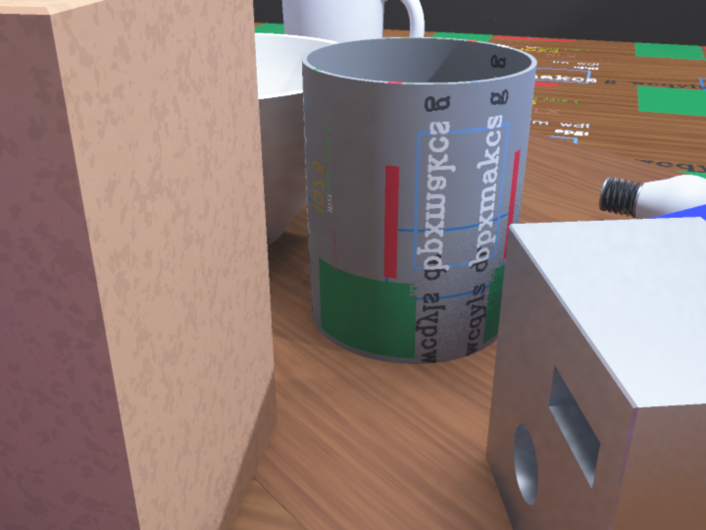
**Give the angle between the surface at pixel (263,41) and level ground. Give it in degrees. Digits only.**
79

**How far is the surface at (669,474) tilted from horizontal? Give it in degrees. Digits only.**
90

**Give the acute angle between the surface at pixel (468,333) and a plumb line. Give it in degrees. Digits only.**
1

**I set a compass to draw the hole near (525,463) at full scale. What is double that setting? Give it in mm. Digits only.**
18

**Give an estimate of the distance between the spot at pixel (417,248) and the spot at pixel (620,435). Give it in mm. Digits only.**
118

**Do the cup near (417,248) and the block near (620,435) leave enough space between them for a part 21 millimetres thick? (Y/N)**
Y

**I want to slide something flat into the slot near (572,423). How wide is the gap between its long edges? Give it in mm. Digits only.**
10

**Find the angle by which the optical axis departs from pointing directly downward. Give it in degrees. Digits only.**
63

